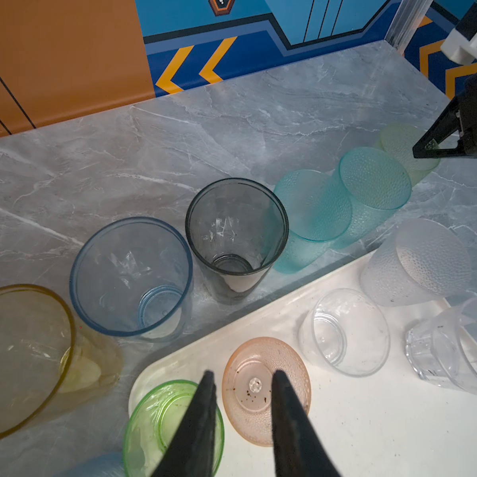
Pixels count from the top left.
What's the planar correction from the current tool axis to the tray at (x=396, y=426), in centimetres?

Aligning the claw with the tray at (x=396, y=426) in the gripper's own frame takes 16.3 centimetres to the right and 21.1 centimetres down.

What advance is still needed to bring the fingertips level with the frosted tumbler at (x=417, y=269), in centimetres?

Around 15.1 centimetres to go.

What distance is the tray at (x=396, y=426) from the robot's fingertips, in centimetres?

The gap is 28.7 centimetres.

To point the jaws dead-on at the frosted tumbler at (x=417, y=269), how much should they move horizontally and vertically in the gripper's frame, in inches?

It's 6.6 inches to the right and 2.2 inches down.

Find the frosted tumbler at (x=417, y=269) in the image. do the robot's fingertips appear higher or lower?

The robot's fingertips are lower in the image.

